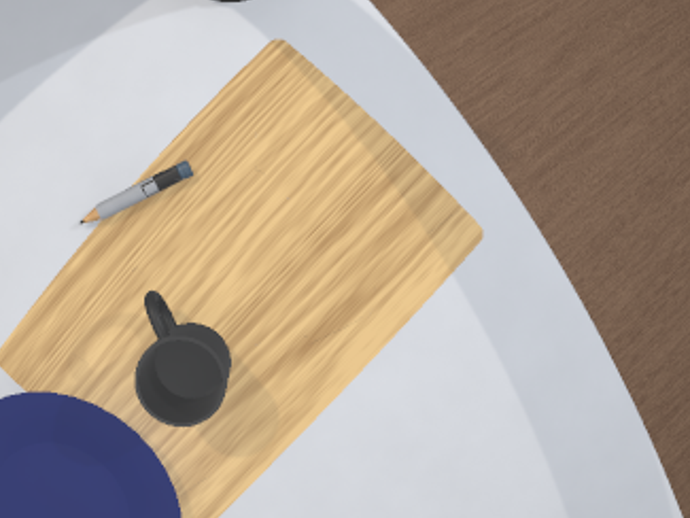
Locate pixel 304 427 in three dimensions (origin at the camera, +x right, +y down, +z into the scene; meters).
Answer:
(-0.035, 0.150, 0.496)

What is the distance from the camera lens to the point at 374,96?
19.82 inches

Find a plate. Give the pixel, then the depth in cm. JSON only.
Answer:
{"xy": [54, 495], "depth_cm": 45.6}

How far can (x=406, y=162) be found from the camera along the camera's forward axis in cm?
50.8

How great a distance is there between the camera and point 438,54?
4.106 feet

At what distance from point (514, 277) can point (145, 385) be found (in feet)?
1.121

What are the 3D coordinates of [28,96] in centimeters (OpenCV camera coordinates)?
(-27.9, -15.8, 45.5)

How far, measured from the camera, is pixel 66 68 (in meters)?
0.461

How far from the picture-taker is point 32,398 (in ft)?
1.447

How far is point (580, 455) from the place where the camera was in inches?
21.33

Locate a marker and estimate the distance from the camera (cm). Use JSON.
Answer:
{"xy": [139, 192], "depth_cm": 45.8}

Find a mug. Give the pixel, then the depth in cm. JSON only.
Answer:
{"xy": [181, 368], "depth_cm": 47.5}

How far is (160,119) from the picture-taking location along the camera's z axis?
1.558ft

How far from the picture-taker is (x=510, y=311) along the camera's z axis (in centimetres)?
52.5
